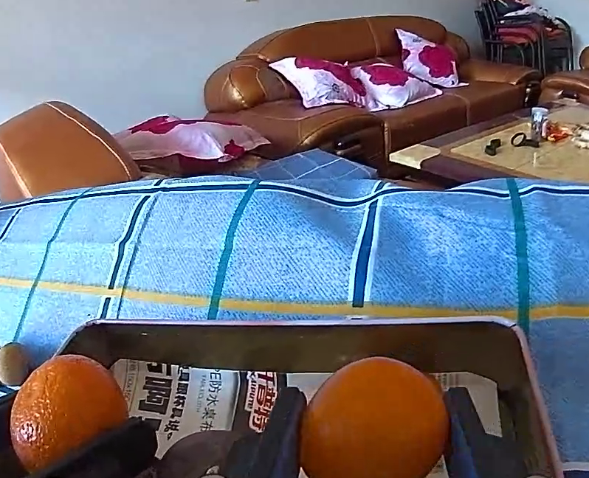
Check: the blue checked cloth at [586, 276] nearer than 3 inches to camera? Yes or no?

No.

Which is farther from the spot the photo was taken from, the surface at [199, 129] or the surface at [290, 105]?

The surface at [290, 105].

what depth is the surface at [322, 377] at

7.6 inches.

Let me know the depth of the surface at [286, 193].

10.5 inches.

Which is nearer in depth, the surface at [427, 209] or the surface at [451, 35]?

The surface at [427, 209].

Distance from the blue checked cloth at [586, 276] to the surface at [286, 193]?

6.7 inches.

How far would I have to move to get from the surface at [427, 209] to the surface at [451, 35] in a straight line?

136.1 inches.

